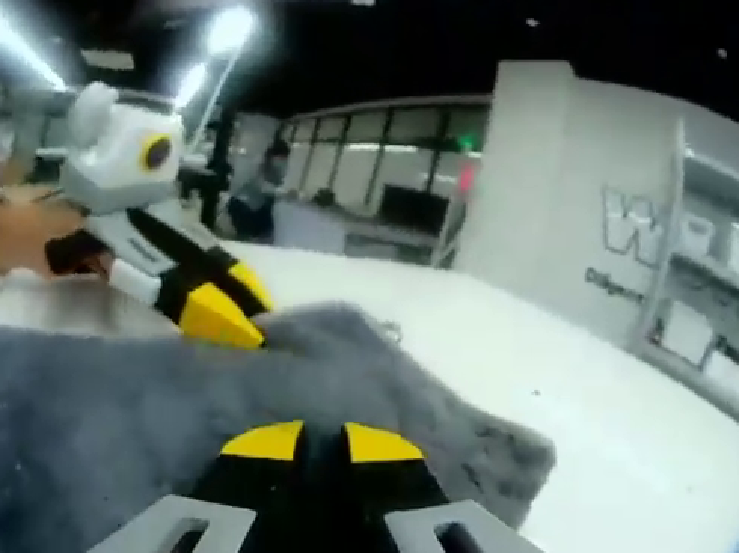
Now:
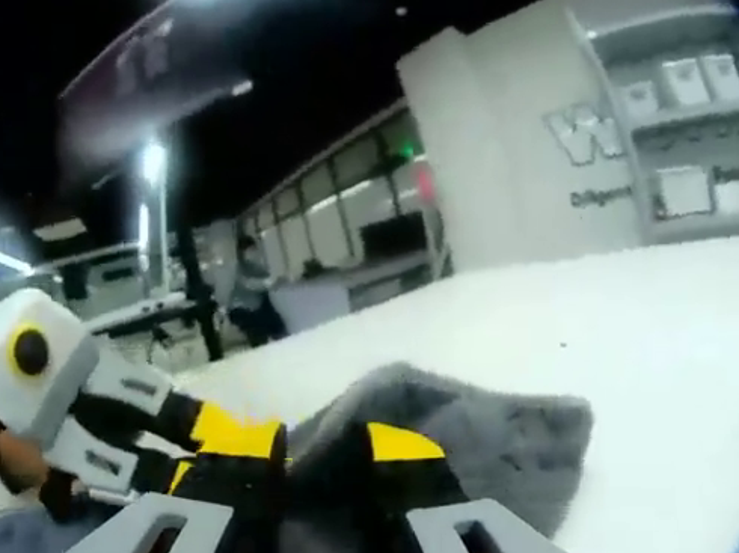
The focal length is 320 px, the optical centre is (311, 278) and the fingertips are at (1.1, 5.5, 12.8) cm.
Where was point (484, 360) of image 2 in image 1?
[460, 362]
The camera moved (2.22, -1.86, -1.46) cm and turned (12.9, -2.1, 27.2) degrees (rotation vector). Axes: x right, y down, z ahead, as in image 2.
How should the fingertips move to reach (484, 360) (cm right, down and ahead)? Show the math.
Same point in image 1: (460, 362)
Lens distortion: too large to triangulate
Depth by eye ≈ 29.2 cm
Right of the camera ≈ 18.1 cm
Down from the camera ≈ 8.7 cm
Offset = (right, down, depth) − fingertips = (18.1, 8.7, 29.2) − (1.1, 5.5, 12.8) = (17.0, 3.2, 16.4) cm
Between the fingers? no
